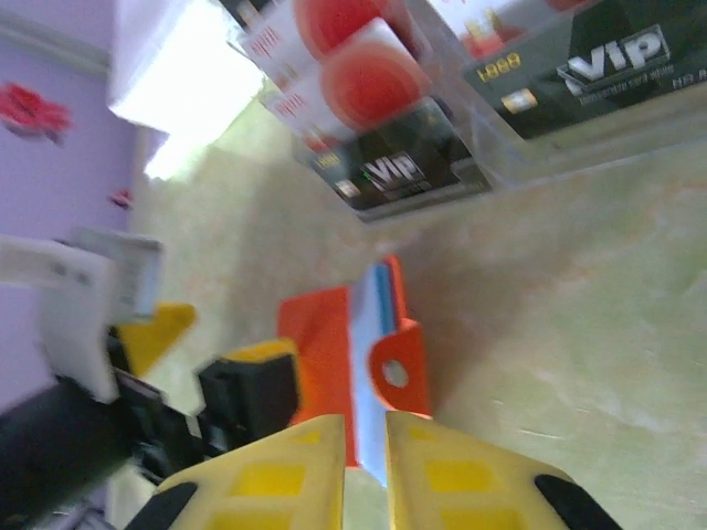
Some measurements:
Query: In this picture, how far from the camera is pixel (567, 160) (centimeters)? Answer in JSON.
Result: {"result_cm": 17.9}
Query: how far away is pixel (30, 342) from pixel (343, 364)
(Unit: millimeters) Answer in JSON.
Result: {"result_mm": 615}
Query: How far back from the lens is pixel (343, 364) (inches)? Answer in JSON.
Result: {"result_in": 9.6}
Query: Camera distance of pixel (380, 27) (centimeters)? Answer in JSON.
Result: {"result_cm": 16.8}
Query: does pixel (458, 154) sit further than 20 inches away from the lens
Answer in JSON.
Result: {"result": false}
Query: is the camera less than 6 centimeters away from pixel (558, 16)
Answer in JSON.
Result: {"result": false}
